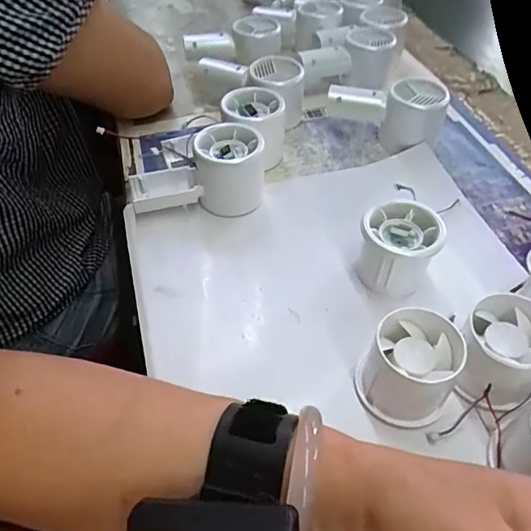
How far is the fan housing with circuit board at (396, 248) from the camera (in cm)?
35.5
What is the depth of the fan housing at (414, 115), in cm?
46.8
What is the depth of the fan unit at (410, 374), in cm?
29.2
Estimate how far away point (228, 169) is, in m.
0.385
